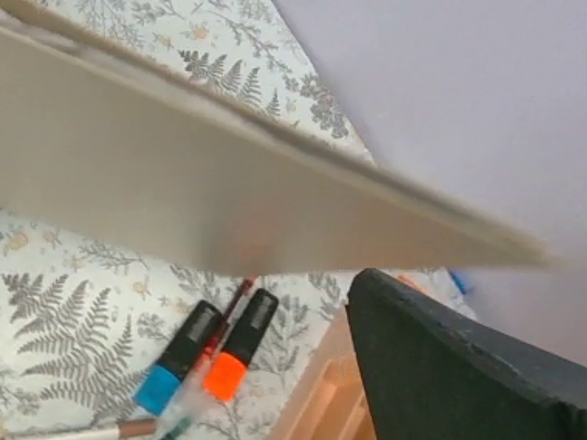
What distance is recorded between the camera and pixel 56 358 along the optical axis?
51.3 cm

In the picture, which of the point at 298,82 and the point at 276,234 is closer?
the point at 276,234

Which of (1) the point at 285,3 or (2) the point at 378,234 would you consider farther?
(1) the point at 285,3

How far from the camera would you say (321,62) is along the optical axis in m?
0.753

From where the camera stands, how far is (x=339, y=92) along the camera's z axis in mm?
749

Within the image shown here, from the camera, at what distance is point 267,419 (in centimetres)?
57.8

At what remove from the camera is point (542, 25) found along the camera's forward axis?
557 millimetres

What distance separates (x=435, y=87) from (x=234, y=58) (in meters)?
0.205

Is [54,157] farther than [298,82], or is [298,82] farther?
[298,82]

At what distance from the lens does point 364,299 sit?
5.76 inches

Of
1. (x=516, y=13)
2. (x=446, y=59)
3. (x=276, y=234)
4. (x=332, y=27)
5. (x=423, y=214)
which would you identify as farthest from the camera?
(x=332, y=27)

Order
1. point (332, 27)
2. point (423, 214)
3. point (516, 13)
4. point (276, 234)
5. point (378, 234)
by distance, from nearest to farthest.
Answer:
point (423, 214) → point (378, 234) → point (276, 234) → point (516, 13) → point (332, 27)

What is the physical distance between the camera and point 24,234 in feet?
1.762

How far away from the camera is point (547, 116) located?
23.10 inches

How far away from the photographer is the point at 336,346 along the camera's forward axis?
0.583 meters

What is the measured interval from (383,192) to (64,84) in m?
0.120

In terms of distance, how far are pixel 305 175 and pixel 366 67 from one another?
0.497 metres

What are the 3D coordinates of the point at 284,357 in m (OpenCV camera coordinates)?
(-0.011, 0.121, 0.607)

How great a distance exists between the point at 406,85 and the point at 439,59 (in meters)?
0.048

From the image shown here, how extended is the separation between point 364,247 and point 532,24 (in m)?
0.329

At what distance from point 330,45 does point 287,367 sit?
1.129 ft

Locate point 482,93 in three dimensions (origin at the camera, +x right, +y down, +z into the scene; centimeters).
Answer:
(16.0, -11.1, 62.3)

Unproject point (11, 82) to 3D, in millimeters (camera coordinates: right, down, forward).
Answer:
(-92, -45, 205)
